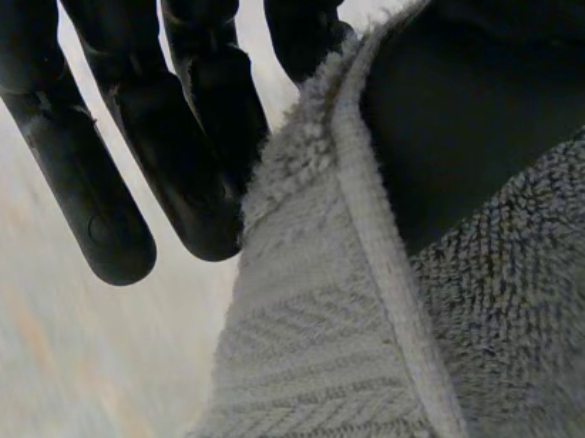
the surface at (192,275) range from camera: 602 mm.
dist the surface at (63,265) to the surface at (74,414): 163 mm.
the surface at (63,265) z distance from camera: 609 mm.
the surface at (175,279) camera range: 601 mm.
